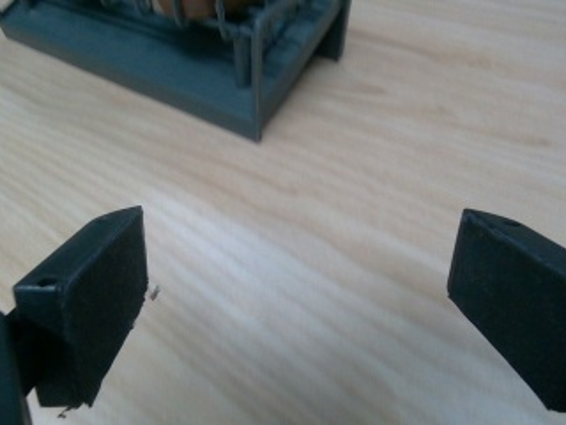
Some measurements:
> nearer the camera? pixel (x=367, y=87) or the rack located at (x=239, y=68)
The rack located at (x=239, y=68).
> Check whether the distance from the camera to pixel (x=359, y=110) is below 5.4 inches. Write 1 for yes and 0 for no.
0
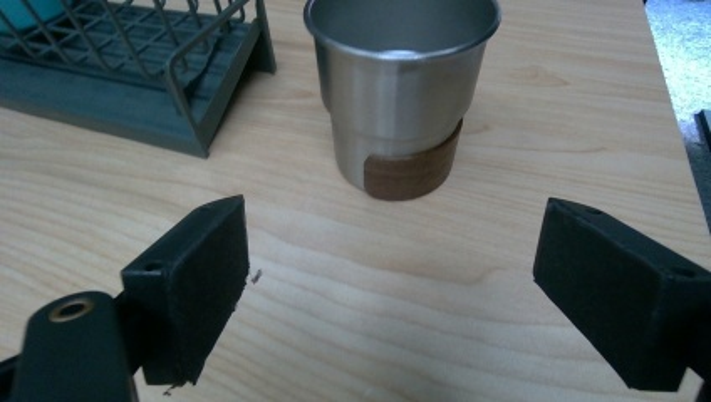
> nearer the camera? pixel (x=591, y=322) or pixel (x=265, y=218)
Pixel (x=591, y=322).
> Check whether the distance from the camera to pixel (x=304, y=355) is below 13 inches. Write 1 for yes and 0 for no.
1
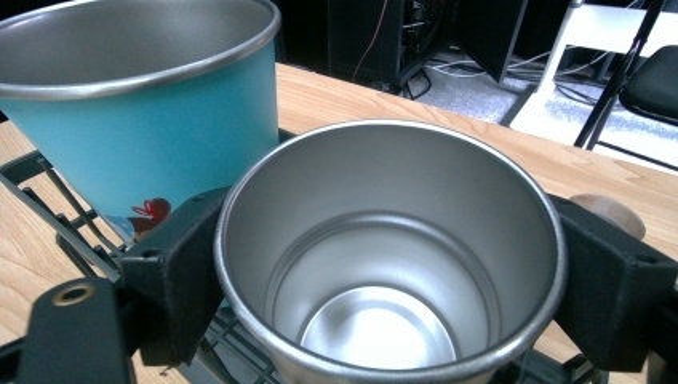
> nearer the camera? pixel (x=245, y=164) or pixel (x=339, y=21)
Pixel (x=245, y=164).
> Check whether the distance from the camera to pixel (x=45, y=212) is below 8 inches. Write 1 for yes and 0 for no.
1
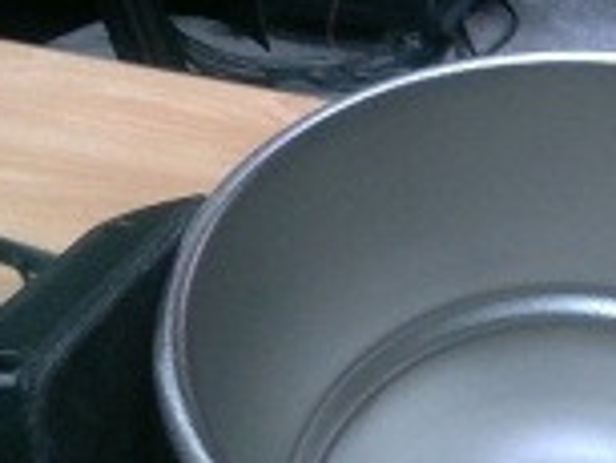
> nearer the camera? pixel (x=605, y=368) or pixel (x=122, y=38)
Pixel (x=605, y=368).
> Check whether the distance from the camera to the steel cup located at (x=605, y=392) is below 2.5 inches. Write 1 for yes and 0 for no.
0
